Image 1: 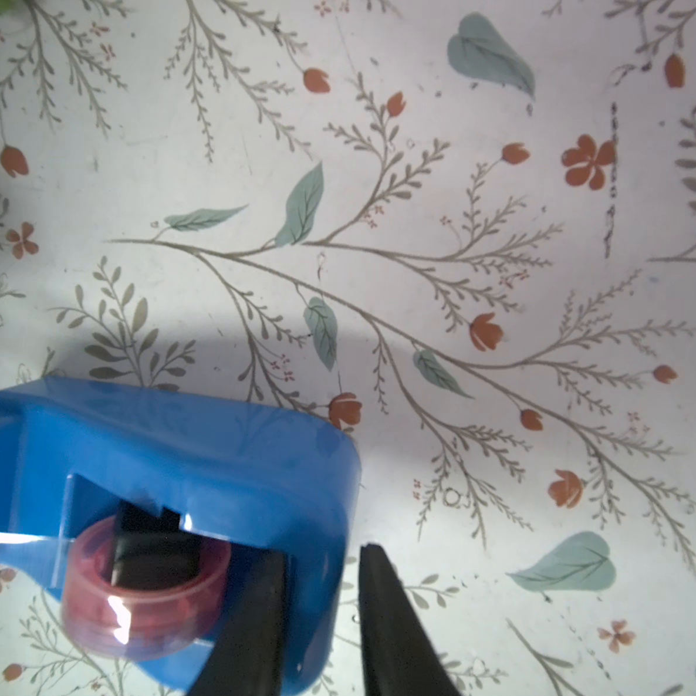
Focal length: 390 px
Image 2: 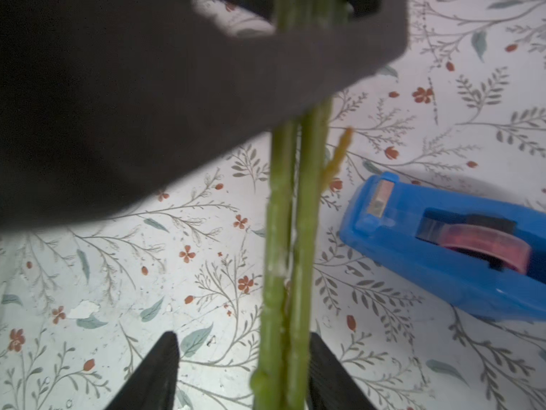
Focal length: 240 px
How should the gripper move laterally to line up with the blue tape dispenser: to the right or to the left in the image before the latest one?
left
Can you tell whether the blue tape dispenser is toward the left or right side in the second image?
right
